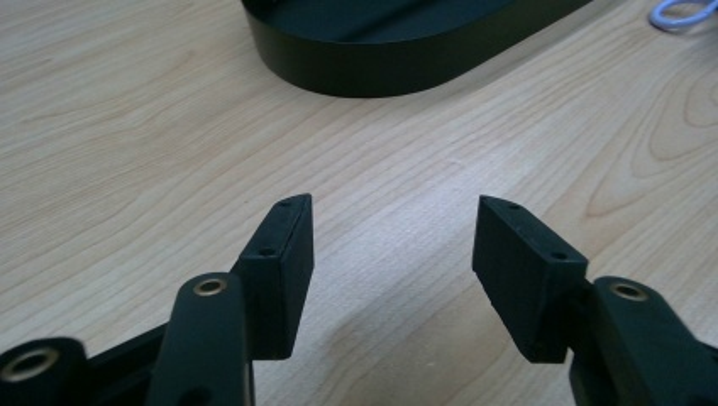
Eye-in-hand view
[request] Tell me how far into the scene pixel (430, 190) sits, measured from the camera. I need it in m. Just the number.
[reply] 0.153
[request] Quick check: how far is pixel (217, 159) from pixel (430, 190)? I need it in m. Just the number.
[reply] 0.099
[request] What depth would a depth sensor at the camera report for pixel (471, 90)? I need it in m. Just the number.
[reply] 0.187
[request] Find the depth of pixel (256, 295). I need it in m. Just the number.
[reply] 0.073
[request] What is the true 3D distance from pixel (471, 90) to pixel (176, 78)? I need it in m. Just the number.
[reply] 0.165
